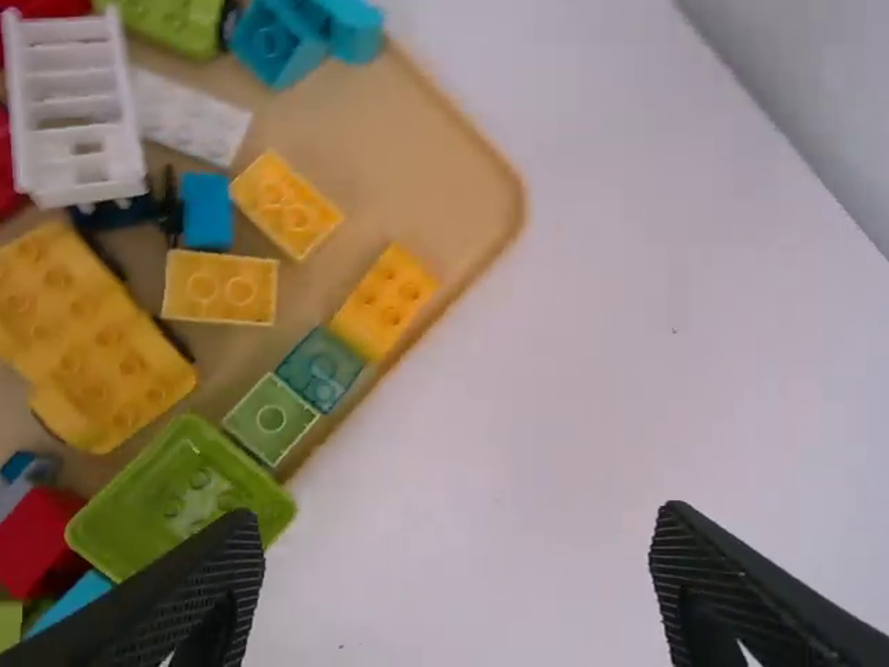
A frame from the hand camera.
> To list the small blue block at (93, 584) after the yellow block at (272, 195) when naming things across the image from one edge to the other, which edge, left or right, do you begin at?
Right.
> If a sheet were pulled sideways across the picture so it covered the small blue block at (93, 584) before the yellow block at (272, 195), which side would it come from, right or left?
Left.
